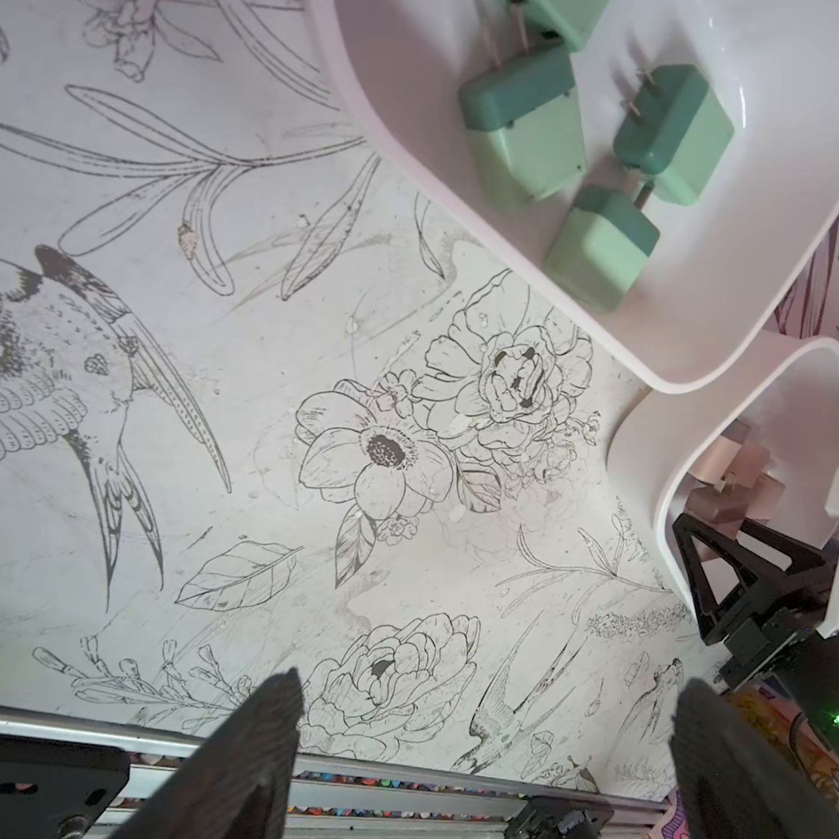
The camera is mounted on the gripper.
Prompt: 3 cm wide hole, the teal plug at pixel (674, 134) pass or not
Response: Nope

Prompt: Report the point-to-point distance between the teal plug at pixel (674, 134) and the teal box at pixel (605, 242). Answer in centimeters. Roughly is fine. Number only.
Response: 5

Prompt: depth of the teal box at pixel (605, 242)
Answer in centimeters. Roughly is fine. Number only.
Response: 23

